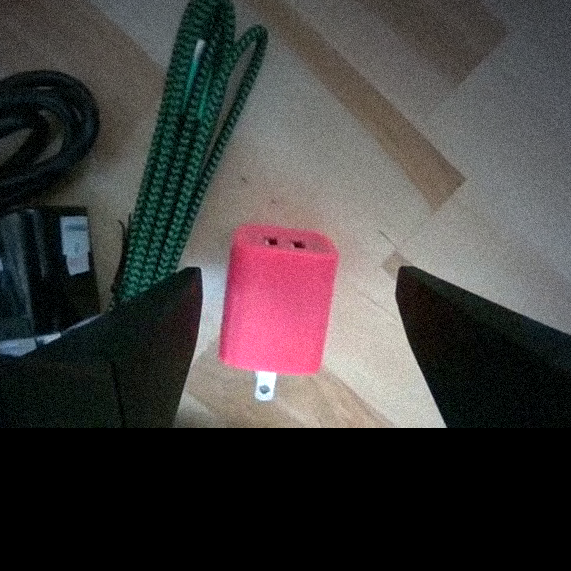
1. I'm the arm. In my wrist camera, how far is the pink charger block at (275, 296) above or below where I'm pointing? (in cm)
Down 0.5 centimetres
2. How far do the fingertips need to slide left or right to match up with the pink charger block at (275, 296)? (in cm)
Left 0.8 centimetres
